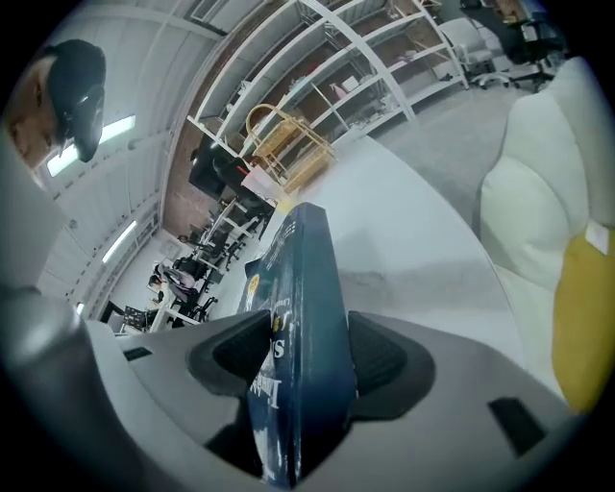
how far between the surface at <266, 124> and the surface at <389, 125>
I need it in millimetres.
About 1468 millimetres.
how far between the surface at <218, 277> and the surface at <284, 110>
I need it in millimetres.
About 3733 millimetres.
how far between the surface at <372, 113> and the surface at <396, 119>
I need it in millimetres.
About 306 millimetres.
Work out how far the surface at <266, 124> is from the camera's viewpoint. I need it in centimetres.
Depth: 140.6 centimetres.
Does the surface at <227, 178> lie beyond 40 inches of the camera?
Yes.
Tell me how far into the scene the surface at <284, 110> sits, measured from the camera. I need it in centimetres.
It's roughly 134.6 centimetres from the lens.
